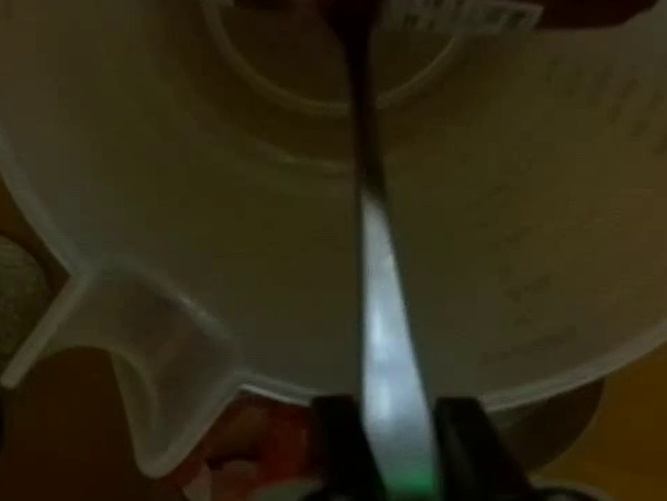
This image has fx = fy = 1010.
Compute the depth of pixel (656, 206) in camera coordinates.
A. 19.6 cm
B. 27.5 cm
A
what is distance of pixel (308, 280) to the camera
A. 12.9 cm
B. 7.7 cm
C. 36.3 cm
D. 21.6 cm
D
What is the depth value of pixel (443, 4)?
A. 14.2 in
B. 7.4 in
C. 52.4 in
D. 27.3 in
B
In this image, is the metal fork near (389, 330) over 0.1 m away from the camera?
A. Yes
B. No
A
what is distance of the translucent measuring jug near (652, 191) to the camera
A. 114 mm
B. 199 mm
B
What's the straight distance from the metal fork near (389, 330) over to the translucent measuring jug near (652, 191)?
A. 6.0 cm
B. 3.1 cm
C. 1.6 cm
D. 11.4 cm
A
